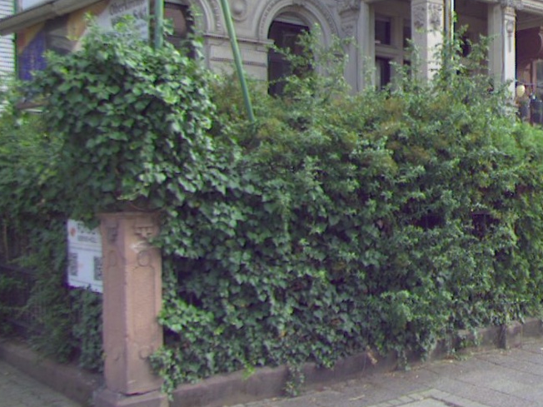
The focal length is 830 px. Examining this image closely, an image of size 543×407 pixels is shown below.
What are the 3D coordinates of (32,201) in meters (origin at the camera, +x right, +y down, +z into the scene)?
(-1.63, -0.02, 6.23)

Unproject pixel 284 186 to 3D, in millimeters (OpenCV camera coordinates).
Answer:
(105, -113, 5664)

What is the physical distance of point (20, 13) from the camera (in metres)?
7.12

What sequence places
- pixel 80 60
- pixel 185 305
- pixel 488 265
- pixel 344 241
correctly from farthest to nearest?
1. pixel 488 265
2. pixel 344 241
3. pixel 185 305
4. pixel 80 60

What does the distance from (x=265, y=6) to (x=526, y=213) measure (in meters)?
6.83

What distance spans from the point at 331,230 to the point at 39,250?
2.05 m

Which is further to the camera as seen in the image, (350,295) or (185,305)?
(350,295)

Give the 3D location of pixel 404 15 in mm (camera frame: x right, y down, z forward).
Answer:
(2361, -3229, 14495)

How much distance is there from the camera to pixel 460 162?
22.0 feet

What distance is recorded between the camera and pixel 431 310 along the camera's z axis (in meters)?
6.43

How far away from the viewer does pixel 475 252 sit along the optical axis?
6.91m

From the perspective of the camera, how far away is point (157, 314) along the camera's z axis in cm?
524

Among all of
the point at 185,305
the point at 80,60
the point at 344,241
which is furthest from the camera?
the point at 344,241

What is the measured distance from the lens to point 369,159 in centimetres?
604

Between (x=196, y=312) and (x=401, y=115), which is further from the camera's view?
(x=401, y=115)

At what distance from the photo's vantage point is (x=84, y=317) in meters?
5.67

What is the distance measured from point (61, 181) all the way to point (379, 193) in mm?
2326

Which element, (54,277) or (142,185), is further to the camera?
(54,277)

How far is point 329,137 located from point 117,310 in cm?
183

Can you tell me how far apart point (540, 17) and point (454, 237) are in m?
9.71

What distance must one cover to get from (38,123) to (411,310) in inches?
109

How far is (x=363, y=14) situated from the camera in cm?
1355

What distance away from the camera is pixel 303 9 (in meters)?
13.5
